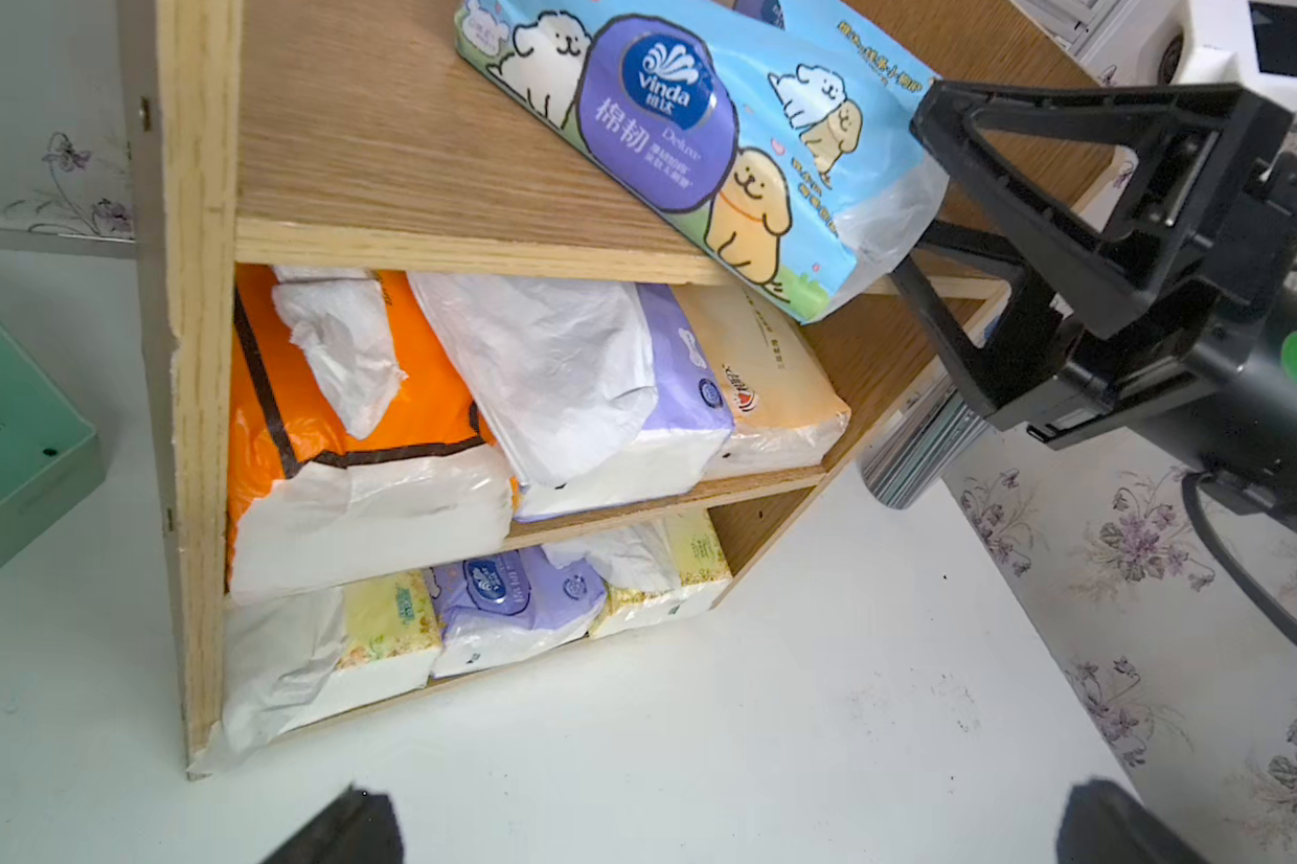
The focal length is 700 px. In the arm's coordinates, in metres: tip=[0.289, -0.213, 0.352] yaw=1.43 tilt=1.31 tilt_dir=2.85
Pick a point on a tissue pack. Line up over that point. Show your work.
Tissue pack: at (699, 95)
Where the gripper would land: below the picture
Offset right in the picture ≈ -0.021 m
Offset up in the picture ≈ 0.174 m
Picture right, in the arm's axes = (cos(yaw), sin(yaw)) = (cos(1.43), sin(1.43)) = (0.140, 0.990)
Picture up, in the arm's axes = (-sin(yaw), cos(yaw)) = (-0.990, 0.140)
Move = offset right × picture right + offset up × picture up = -0.021 × (0.140, 0.990) + 0.174 × (-0.990, 0.140) = (-0.175, 0.004) m
Target = tip + move = (0.289, -0.213) + (-0.175, 0.004) = (0.114, -0.209) m
Length of the move = √((-0.175)² + 0.004²) = 0.175 m
Already lined up (within 0.02 m)? 0.175 ≥ 0.02, so no
